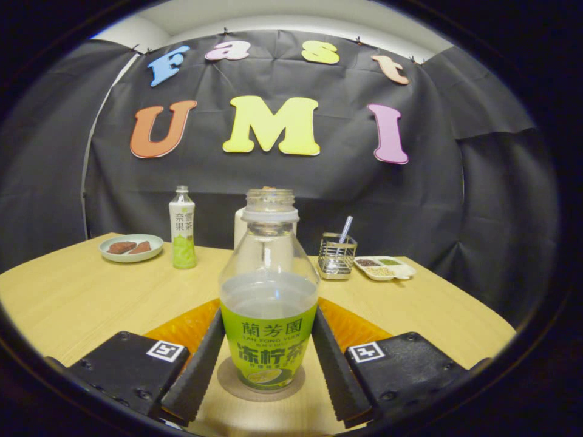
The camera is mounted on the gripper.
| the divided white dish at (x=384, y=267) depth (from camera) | 18.9 inches |
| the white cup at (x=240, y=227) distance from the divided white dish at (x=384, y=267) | 15.6 inches |
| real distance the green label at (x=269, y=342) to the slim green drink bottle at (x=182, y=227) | 15.2 inches |
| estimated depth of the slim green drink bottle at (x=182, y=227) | 15.5 inches |
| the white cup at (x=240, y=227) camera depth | 14.4 inches |
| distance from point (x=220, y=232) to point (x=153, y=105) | 29.5 inches |
